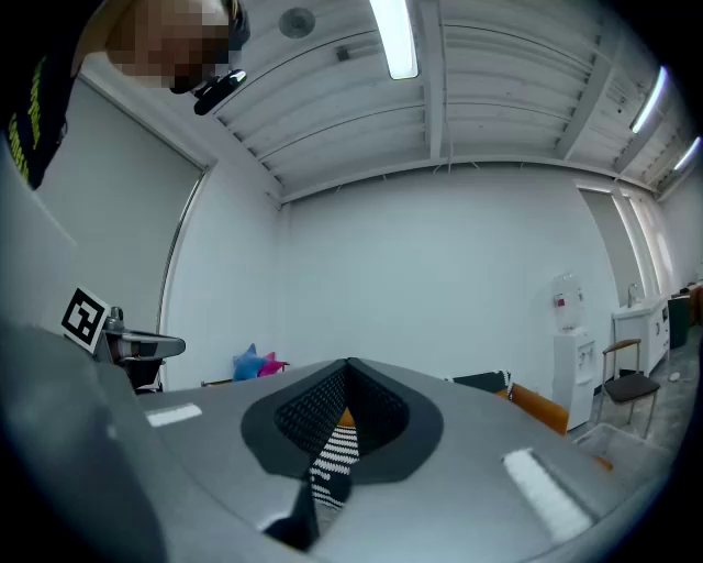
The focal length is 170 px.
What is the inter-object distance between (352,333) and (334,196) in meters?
1.568

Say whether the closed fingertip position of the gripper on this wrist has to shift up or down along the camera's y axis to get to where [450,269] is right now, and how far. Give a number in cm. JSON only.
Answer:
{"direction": "up", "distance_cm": 14.1}

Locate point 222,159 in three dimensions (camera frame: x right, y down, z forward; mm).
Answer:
(-1199, -1119, 1101)

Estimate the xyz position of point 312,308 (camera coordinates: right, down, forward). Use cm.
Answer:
(-38.5, 27.8, 159.8)

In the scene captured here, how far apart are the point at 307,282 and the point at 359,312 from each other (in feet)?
2.130

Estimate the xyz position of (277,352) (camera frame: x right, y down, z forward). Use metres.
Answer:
(-0.785, 0.763, 1.589)

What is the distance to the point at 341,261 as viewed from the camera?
1.623 meters

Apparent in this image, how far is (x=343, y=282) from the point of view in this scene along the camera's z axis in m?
1.561

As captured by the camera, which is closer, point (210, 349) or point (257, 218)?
point (210, 349)

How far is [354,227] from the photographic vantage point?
5.493 feet

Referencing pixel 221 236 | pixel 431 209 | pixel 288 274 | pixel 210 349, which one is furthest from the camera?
pixel 288 274

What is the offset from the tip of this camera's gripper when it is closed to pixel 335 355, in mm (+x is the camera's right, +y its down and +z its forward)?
(-137, 626, 1305)

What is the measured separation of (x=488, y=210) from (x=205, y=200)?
2525mm

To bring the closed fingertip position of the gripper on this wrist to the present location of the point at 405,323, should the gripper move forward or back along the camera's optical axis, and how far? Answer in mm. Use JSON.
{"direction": "forward", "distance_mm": 1188}

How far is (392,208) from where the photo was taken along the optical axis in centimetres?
158.7

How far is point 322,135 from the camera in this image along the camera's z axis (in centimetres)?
131.7

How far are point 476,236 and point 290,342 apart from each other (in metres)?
2.049

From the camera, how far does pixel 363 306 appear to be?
144.5cm

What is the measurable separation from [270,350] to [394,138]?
2.520 metres

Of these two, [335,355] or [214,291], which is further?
[335,355]

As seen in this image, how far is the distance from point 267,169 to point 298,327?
72.69 inches

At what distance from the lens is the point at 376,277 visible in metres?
1.470

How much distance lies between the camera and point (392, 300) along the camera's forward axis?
137.6 centimetres

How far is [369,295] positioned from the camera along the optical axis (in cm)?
145.2

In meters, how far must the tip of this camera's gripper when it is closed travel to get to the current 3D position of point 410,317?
1.309

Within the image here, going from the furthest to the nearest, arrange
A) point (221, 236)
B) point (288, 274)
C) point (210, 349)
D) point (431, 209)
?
point (288, 274), point (431, 209), point (221, 236), point (210, 349)

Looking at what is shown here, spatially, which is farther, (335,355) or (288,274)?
(288,274)
